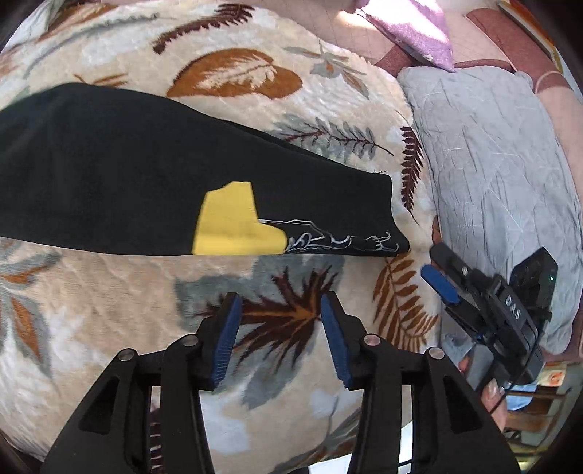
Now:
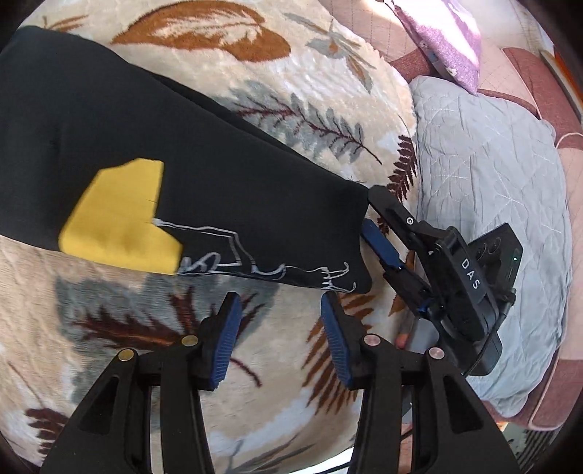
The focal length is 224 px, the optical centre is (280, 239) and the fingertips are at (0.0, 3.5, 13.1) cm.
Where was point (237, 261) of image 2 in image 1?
[322, 235]
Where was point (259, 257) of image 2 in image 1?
[333, 232]
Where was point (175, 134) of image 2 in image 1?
[251, 161]
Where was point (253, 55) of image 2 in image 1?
[278, 92]
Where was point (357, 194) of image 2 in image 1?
[383, 182]
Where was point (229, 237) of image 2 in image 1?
[309, 224]
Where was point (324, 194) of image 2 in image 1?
[361, 186]
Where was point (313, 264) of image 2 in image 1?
[367, 234]
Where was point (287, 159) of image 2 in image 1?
[329, 166]
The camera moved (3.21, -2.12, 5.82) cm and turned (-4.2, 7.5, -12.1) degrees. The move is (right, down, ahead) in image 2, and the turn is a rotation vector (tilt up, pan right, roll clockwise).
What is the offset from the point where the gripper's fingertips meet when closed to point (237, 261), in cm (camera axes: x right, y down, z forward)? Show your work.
Same point in image 1: (322, 235)
Lens distortion: small
Without the rotation = (322, 235) rotated by (4.2, -7.5, 12.1) degrees = (294, 225)
Disparity in x = 294 - 237 = 57 px
Pixels from centre = 294 - 280 = 14 px
Depth = (focal length * move right - pixels from centre * move ahead) / disparity = (224 * 3.21 - 14 * 5.82) / 57 = (719.04 - 81.48) / 57 = 637.56 / 57 = 11.2 cm
Right of the camera = (x - centre x) * depth / focal length = (237 - 280) * 11.2 / 224 = -2.1 cm
Down from the camera = (y - centre y) * depth / focal length = (261 - 239) * 11.2 / 224 = 1.1 cm
From the fingertips = (right, down, depth) - fingertips = (-2.1, 1.1, 11.2) - (0.0, 3.5, 13.1) = (-2.1, -2.4, -1.9) cm
Would the fingertips close on that exact spot? no
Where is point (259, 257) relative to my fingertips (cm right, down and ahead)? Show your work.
Same point in image 1: (333, 232)
Lens distortion: small
Without the rotation = (333, 232) rotated by (4.2, -7.5, 12.1) degrees = (305, 224)
Disparity in x = 305 - 259 = 46 px
Pixels from centre = 305 - 280 = 25 px
Depth = (focal length * move right - pixels from centre * move ahead) / disparity = (224 * 3.21 - 25 * 5.82) / 46 = (719.04 - 145.5) / 46 = 573.54 / 46 = 12.5 cm
Right of the camera = (x - centre x) * depth / focal length = (259 - 280) * 12.5 / 224 = -1.2 cm
Down from the camera = (y - centre y) * depth / focal length = (257 - 239) * 12.5 / 224 = 1.0 cm
From the fingertips = (right, down, depth) - fingertips = (-1.2, 1.0, 12.5) - (0.0, 3.5, 13.1) = (-1.2, -2.5, -0.6) cm
Would the fingertips close on that exact spot? no
